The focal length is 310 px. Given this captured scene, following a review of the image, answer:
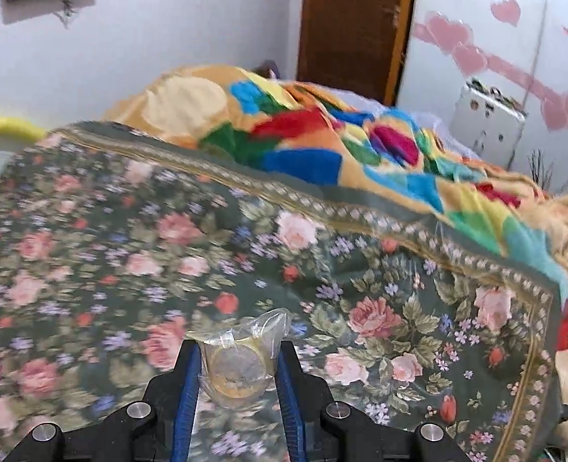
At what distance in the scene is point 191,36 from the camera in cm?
142.4

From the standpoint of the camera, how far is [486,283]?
0.309m

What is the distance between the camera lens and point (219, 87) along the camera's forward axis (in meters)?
0.604

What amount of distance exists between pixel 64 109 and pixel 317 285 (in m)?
1.229

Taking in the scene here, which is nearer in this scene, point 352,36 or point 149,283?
point 149,283

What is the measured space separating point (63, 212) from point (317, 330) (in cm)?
41.5

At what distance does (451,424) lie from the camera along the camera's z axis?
0.242 m

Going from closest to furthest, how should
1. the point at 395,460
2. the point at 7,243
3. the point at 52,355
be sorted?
the point at 395,460 → the point at 52,355 → the point at 7,243

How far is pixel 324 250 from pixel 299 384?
0.935 feet

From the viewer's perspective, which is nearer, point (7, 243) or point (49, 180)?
point (7, 243)

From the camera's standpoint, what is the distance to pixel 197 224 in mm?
395

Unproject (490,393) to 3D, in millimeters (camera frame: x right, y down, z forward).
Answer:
(231, 158, 250)

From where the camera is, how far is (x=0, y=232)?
1.135ft

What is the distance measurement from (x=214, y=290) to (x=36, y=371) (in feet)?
0.727

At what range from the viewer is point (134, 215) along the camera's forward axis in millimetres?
411

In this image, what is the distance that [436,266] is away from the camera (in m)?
0.335

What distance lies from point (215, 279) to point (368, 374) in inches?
7.78

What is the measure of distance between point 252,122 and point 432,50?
58.68 inches

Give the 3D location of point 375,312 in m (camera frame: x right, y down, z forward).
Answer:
(0.101, 0.084, 0.320)

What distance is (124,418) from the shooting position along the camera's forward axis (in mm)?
59

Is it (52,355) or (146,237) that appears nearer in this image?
(52,355)

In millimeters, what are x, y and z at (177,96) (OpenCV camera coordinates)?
(-205, -282, 575)

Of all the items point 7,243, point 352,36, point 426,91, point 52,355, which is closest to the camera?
point 52,355
